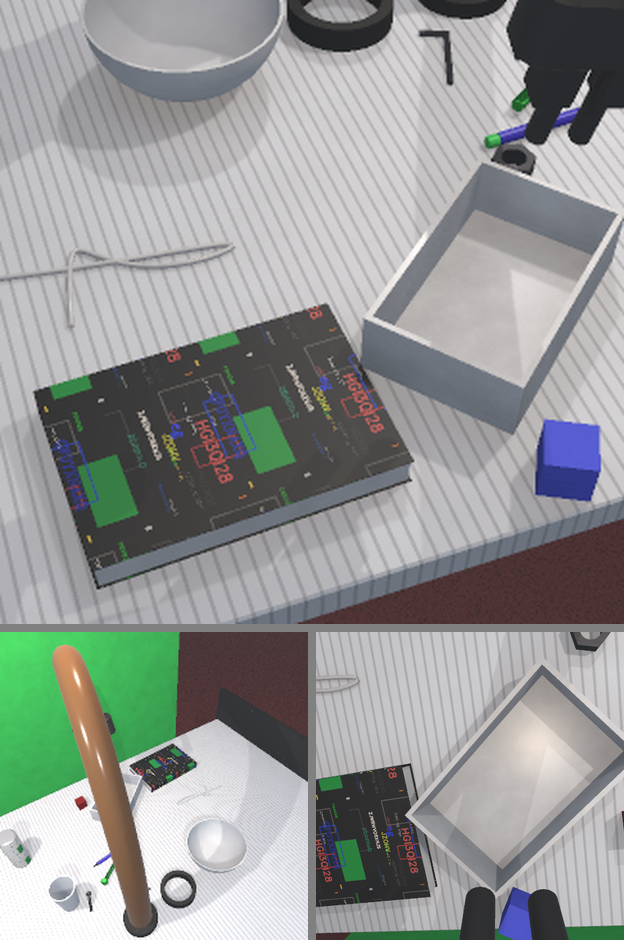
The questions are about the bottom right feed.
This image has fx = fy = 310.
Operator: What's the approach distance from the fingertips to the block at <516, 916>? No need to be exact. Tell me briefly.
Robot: Approx. 14 centimetres.
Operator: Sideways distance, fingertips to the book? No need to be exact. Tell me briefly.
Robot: About 16 centimetres to the left.
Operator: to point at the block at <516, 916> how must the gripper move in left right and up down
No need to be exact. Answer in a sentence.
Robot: Go 1 centimetre to the right and 13 centimetres down.
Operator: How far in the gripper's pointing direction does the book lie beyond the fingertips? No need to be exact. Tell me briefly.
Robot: Looks like 19 centimetres.
